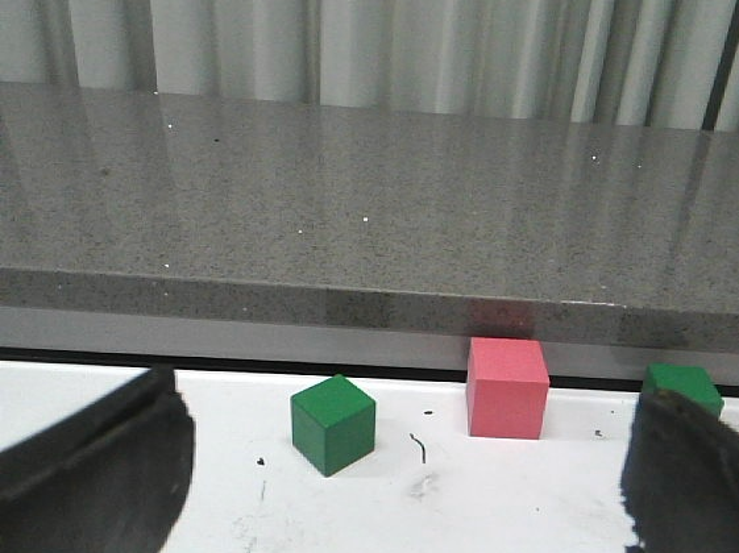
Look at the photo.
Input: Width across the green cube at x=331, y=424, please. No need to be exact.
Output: 8 cm
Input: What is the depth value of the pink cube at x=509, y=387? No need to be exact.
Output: 52 cm
